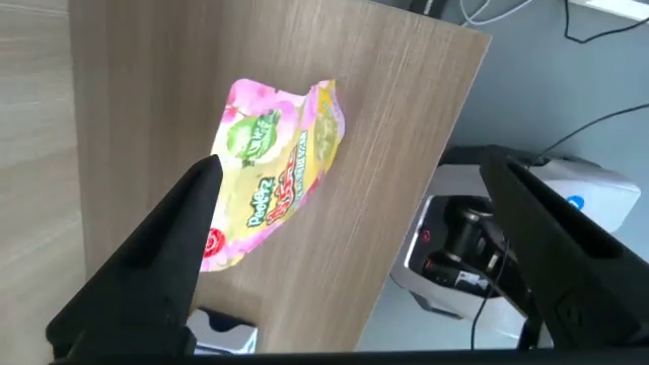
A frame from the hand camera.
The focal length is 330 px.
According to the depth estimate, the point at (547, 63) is 39.0 inches from the camera.
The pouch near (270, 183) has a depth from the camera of 10.1 inches.
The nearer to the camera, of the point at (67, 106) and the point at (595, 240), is the point at (595, 240).
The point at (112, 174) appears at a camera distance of 18.4 inches.
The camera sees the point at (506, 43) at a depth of 39.5 inches.
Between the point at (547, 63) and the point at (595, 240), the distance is 45.4 inches.
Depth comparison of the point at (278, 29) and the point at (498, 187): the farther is the point at (278, 29).
